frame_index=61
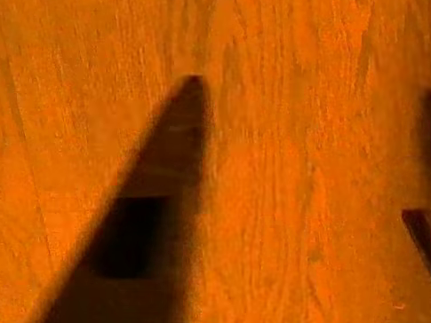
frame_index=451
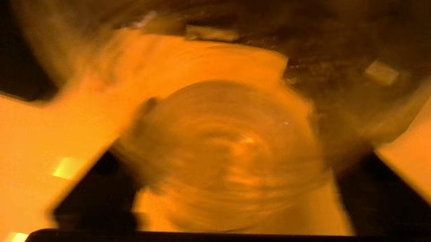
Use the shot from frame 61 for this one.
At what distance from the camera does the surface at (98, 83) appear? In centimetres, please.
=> 47.8 cm
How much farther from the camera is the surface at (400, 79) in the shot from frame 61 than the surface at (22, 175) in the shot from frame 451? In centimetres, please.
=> 33.5 cm
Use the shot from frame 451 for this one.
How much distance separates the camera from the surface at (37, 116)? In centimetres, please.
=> 16.4 cm
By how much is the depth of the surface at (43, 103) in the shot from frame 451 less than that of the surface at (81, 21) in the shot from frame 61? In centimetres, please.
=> 28.6 cm
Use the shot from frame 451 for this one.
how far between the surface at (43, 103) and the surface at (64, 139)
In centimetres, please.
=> 3.7 cm
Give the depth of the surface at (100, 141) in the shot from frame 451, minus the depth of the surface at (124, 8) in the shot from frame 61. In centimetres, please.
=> -28.9 cm
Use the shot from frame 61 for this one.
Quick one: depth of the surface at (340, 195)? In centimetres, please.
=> 53.5 cm
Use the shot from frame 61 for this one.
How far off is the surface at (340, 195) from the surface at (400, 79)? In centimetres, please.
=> 12.5 cm
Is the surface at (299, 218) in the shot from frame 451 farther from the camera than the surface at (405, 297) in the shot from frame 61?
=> no
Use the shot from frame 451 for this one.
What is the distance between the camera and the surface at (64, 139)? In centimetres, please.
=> 15.8 cm
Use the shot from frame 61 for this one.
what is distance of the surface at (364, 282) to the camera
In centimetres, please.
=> 59.0 cm
